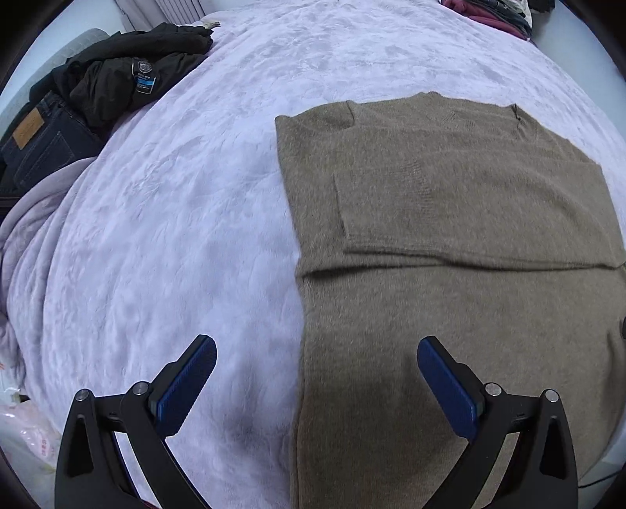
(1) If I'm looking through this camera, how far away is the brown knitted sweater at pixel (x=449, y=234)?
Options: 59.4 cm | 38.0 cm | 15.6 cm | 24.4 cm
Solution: 15.6 cm
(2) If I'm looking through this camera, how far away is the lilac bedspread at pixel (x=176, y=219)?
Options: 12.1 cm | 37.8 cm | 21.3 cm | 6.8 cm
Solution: 21.3 cm
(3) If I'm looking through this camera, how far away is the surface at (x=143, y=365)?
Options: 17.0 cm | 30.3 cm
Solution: 17.0 cm
